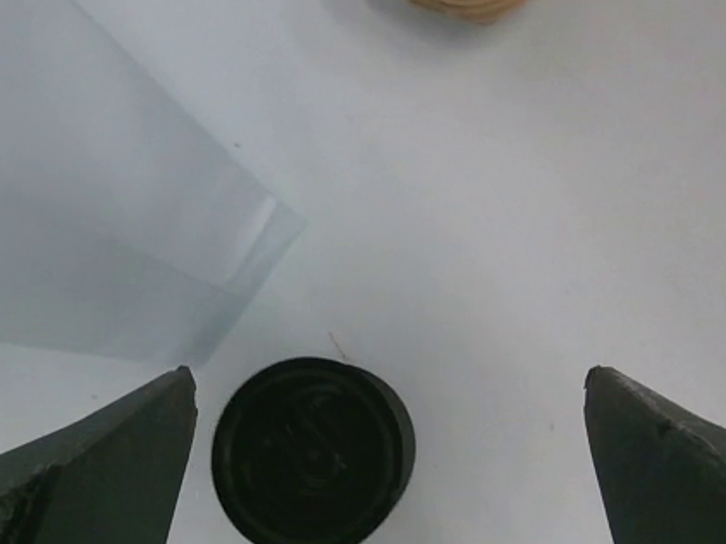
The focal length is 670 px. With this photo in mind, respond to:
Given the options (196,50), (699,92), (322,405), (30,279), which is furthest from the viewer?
(196,50)

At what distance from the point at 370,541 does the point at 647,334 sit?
0.612ft

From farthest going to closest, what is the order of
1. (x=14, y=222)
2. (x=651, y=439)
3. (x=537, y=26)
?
(x=537, y=26) → (x=14, y=222) → (x=651, y=439)

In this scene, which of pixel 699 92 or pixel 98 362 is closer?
pixel 699 92

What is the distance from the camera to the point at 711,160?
359 mm

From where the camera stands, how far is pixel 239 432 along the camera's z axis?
1.011ft

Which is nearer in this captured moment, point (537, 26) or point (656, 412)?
point (656, 412)

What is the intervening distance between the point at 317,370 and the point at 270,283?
0.11 meters

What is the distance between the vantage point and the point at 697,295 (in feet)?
1.14

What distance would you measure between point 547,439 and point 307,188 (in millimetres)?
200

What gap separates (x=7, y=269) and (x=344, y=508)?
16.8 centimetres

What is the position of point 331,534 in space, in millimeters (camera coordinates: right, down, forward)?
(-14, 115, 291)

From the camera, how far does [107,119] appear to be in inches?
8.91

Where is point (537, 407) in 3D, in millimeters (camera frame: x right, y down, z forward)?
(94, 73, 354)

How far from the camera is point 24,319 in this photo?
25.1cm

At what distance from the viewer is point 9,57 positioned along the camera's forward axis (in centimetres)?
18.5

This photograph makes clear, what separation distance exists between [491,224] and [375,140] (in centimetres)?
8.7

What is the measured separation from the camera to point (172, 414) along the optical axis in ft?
0.44

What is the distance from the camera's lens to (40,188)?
21.7cm

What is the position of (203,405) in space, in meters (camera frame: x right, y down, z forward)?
(-0.093, 0.079, 0.396)

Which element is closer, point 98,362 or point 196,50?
point 98,362

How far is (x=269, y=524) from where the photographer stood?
29.7 cm

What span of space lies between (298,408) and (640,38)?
28.1 cm
